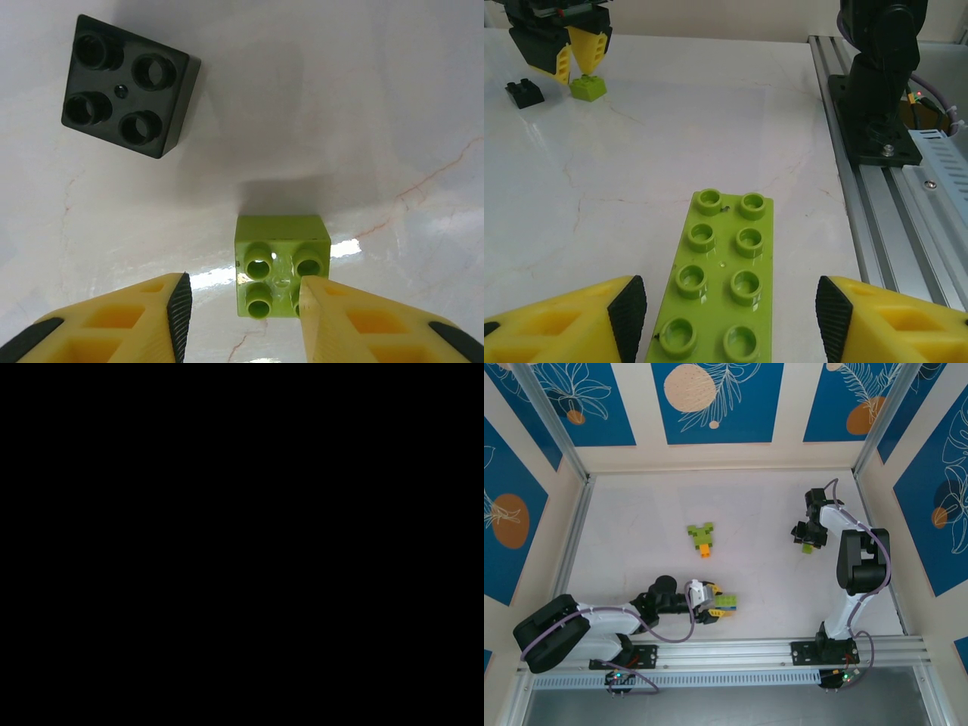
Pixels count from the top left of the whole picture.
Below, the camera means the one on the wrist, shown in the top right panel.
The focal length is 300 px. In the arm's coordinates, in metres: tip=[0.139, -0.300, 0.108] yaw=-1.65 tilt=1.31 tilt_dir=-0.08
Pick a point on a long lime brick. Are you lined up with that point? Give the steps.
Long lime brick: pixel (721, 291)
Spot straight below the gripper: (731, 291)
Error right in the image ≈ -0.003 m
Error up in the image ≈ -0.004 m
Image right, in the arm's axes = (cos(yaw), sin(yaw)) = (cos(-1.65), sin(-1.65)) = (-0.079, -0.997)
Image up, in the arm's axes = (-sin(yaw), cos(yaw)) = (0.997, -0.079)
Move = error right × image right + error up × image up = -0.003 × (-0.079, -0.997) + (-0.004) × (0.997, -0.079) = (-0.004, 0.003) m
New position = tip + move = (0.139, -0.300) + (-0.004, 0.003) = (0.135, -0.297) m
Distance to move = √((-0.004)² + 0.003²) = 0.005 m
Lined up (within 0.02 m)? 0.005 < 0.02, so yes
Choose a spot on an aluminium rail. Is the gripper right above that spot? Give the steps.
Aluminium rail: pixel (907, 227)
Spot straight below the gripper: (731, 291)
Error right in the image ≈ 0.145 m
Error up in the image ≈ 0.109 m
Image right, in the arm's axes = (cos(yaw), sin(yaw)) = (cos(-1.65), sin(-1.65)) = (-0.079, -0.997)
Image up, in the arm's axes = (-sin(yaw), cos(yaw)) = (0.997, -0.079)
Move = error right × image right + error up × image up = 0.145 × (-0.079, -0.997) + 0.109 × (0.997, -0.079) = (0.097, -0.153) m
New position = tip + move = (0.139, -0.300) + (0.097, -0.153) = (0.236, -0.453) m
Distance to move = √(0.097² + (-0.153)²) = 0.181 m
Lined up (within 0.02 m)? 0.181 ≥ 0.02, so no
